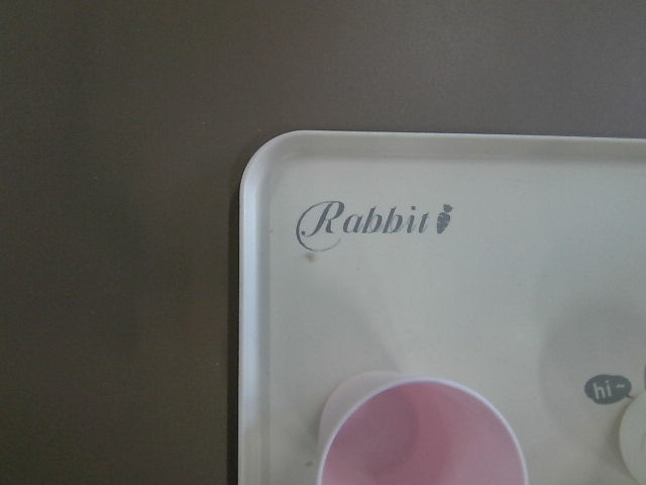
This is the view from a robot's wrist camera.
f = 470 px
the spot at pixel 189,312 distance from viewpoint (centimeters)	24.3
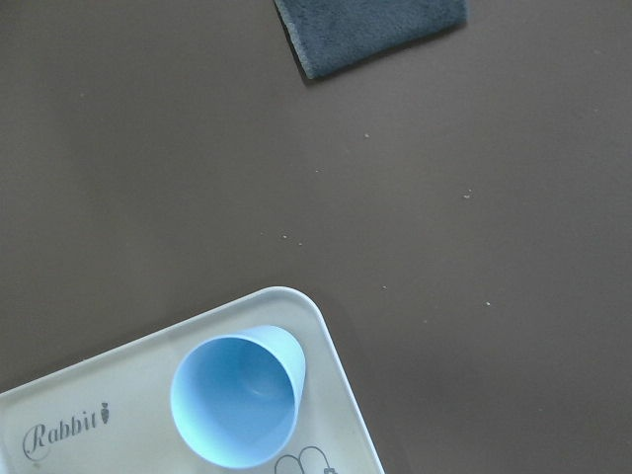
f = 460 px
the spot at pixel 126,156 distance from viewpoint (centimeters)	36.3
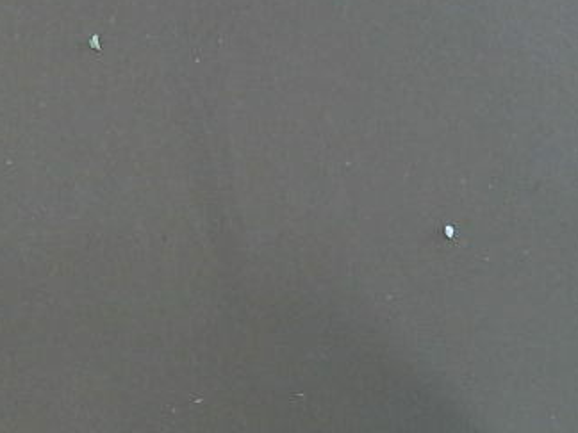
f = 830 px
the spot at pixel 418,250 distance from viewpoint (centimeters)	23.0
